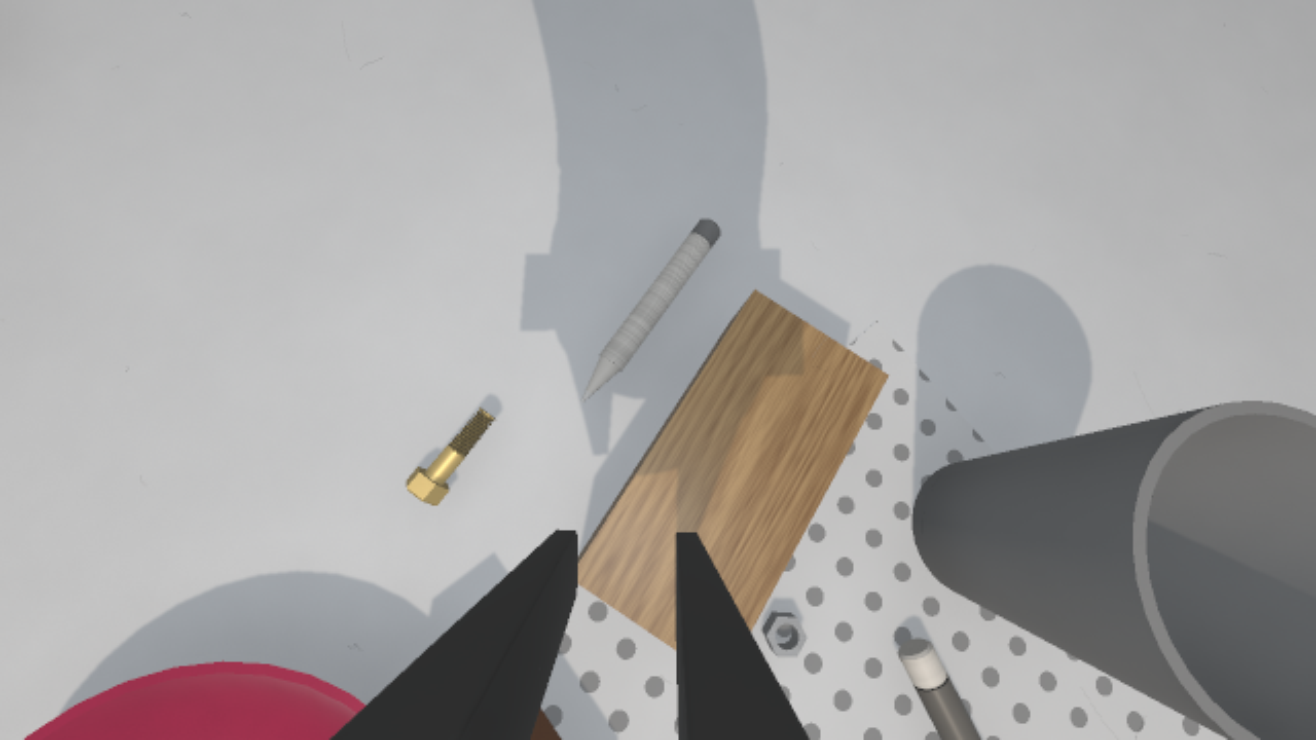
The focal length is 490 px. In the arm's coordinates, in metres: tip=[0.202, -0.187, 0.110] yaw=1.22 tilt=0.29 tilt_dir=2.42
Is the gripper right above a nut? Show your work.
Nut: pixel (794, 640)
Spot straight below the gripper: (624, 552)
Error right in the picture: about 0.063 m
Error up in the picture: about -0.035 m
Picture right, in the arm's axes = (cos(yaw), sin(yaw)) = (cos(1.22), sin(1.22)) = (0.344, 0.939)
Picture up, in the arm's axes = (-sin(yaw), cos(yaw)) = (-0.939, 0.344)
Move = error right * picture right + error up * picture up = 0.063 * (0.344, 0.939) + (-0.035) * (-0.939, 0.344) = (0.055, 0.047) m
New position = tip + move = (0.202, -0.187) + (0.055, 0.047) = (0.257, -0.140) m
Distance to move = sqrt(0.055^2 + 0.047^2) = 0.072 m
Lined up (within 0.02 m)? 0.072 >= 0.02, so no
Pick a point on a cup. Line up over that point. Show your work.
Cup: pixel (1203, 547)
Spot straight below the gripper: (624, 552)
Error right in the picture: about 0.169 m
Error up in the picture: about 0.004 m
Picture right, in the arm's axes = (cos(yaw), sin(yaw)) = (cos(1.22), sin(1.22)) = (0.344, 0.939)
Picture up, in the arm's axes = (-sin(yaw), cos(yaw)) = (-0.939, 0.344)
Move = error right * picture right + error up * picture up = 0.169 * (0.344, 0.939) + 0.004 * (-0.939, 0.344) = (0.054, 0.160) m
New position = tip + move = (0.202, -0.187) + (0.054, 0.160) = (0.256, -0.027) m
Distance to move = sqrt(0.054^2 + 0.160^2) = 0.169 m
Lined up before moving (within 0.02 m)? 0.169 >= 0.02, so no
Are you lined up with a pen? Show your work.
Pen: pixel (652, 305)
Spot straight below the gripper: (624, 552)
Error right in the picture: about 0.009 m
Error up in the picture: about 0.087 m
Picture right, in the arm's axes = (cos(yaw), sin(yaw)) = (cos(1.22), sin(1.22)) = (0.344, 0.939)
Picture up, in the arm's axes = (-sin(yaw), cos(yaw)) = (-0.939, 0.344)
Move = error right * picture right + error up * picture up = 0.009 * (0.344, 0.939) + 0.087 * (-0.939, 0.344) = (-0.079, 0.038) m
New position = tip + move = (0.202, -0.187) + (-0.079, 0.038) = (0.123, -0.149) m
Distance to move = sqrt((-0.079)^2 + 0.038^2) = 0.088 m
Lined up (within 0.02 m)? 0.088 >= 0.02, so no
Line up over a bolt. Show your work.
Bolt: pixel (449, 461)
Spot straight below the gripper: (624, 552)
Error right in the picture: about -0.062 m
Error up in the picture: about 0.026 m
Picture right, in the arm's axes = (cos(yaw), sin(yaw)) = (cos(1.22), sin(1.22)) = (0.344, 0.939)
Picture up, in the arm's axes = (-sin(yaw), cos(yaw)) = (-0.939, 0.344)
Move = error right * picture right + error up * picture up = -0.062 * (0.344, 0.939) + 0.026 * (-0.939, 0.344) = (-0.046, -0.049) m
New position = tip + move = (0.202, -0.187) + (-0.046, -0.049) = (0.156, -0.236) m
Distance to move = sqrt((-0.046)^2 + (-0.049)^2) = 0.067 m
Lined up before moving (within 0.02 m)? 0.067 >= 0.02, so no
